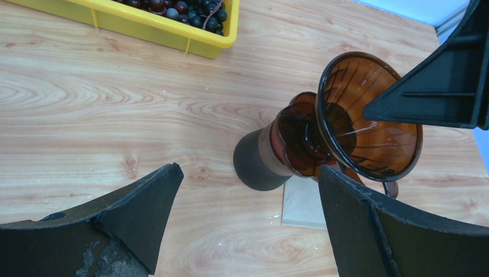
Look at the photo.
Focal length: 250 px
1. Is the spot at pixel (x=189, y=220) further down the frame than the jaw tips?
yes
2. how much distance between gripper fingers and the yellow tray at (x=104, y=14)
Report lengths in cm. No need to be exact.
31 cm
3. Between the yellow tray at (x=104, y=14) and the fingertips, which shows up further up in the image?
the yellow tray at (x=104, y=14)
